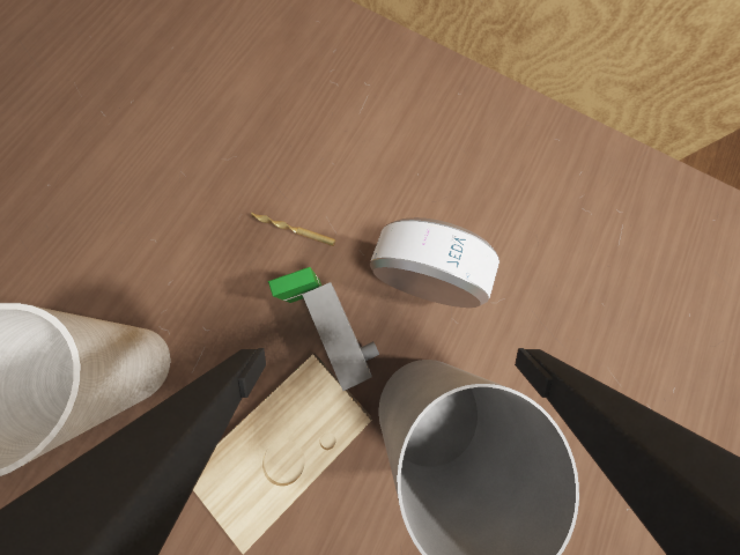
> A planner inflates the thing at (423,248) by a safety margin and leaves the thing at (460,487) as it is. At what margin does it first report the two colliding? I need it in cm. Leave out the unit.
4.4
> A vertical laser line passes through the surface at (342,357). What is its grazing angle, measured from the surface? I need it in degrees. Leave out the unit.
90
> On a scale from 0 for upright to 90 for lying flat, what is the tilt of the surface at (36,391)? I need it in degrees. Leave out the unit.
9
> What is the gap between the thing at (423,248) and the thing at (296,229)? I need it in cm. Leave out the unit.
4.4
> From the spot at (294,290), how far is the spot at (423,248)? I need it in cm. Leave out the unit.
9.3
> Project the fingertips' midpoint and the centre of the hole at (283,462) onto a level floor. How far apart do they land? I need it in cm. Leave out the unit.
10.7
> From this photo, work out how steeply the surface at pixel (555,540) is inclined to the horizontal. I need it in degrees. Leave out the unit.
90
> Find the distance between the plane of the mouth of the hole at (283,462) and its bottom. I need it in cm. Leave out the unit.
0.4
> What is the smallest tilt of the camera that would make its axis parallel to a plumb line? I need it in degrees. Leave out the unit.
11
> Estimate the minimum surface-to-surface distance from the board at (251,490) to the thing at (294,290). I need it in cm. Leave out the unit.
4.6
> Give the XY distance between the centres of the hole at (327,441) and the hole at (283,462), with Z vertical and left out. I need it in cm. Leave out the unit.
3.4
